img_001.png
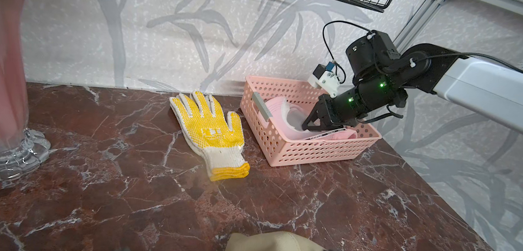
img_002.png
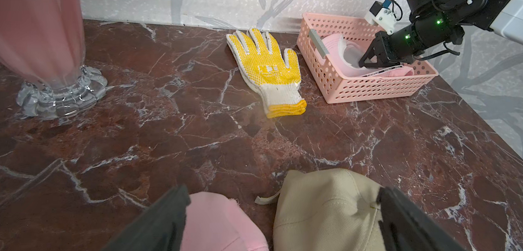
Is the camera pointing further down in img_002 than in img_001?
Yes
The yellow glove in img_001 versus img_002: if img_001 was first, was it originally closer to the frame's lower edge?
Yes
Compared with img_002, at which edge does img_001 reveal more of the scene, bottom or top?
Top
